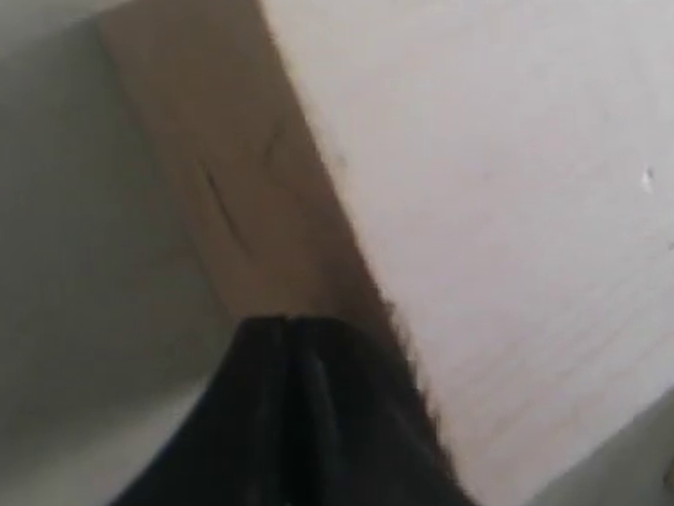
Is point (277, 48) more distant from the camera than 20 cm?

No

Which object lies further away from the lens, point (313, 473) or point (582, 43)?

point (582, 43)

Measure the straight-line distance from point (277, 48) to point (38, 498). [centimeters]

11.4

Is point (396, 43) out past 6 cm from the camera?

Yes

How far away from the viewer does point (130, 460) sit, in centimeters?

17.6

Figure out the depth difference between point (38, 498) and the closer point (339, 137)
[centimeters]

7.3

